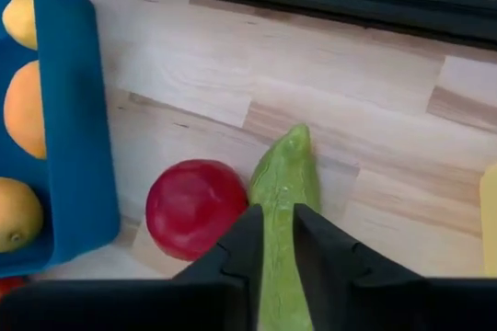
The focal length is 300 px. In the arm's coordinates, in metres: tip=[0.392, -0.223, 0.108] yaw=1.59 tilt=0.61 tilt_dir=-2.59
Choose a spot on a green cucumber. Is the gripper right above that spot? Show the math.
Green cucumber: pixel (285, 182)
Where the gripper would land: (313, 215)
Gap right in the picture ≈ -0.014 m
Gap up in the picture ≈ 0.020 m
Picture right, in the arm's axes = (cos(yaw), sin(yaw)) = (cos(1.59), sin(1.59)) = (-0.019, 1.000)
Picture up, in the arm's axes = (-sin(yaw), cos(yaw)) = (-1.000, -0.019)
Move = gap right × picture right + gap up × picture up = -0.014 × (-0.019, 1.000) + 0.020 × (-1.000, -0.019) = (-0.020, -0.014) m
Target = tip + move = (0.392, -0.223) + (-0.020, -0.014) = (0.372, -0.237) m
Length of the move = √((-0.020)² + (-0.014)²) = 0.024 m
Lined up (within 0.02 m)? 0.024 ≥ 0.02, so no
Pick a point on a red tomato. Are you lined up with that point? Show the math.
Red tomato: pixel (197, 198)
Where the gripper would land: (313, 215)
Gap right in the picture ≈ -0.063 m
Gap up in the picture ≈ 0.010 m
Picture right, in the arm's axes = (cos(yaw), sin(yaw)) = (cos(1.59), sin(1.59)) = (-0.019, 1.000)
Picture up, in the arm's axes = (-sin(yaw), cos(yaw)) = (-1.000, -0.019)
Move = gap right × picture right + gap up × picture up = -0.063 × (-0.019, 1.000) + 0.010 × (-1.000, -0.019) = (-0.009, -0.063) m
Target = tip + move = (0.392, -0.223) + (-0.009, -0.063) = (0.383, -0.286) m
Length of the move = √((-0.009)² + (-0.063)²) = 0.064 m
Lined up (within 0.02 m)? 0.064 ≥ 0.02, so no
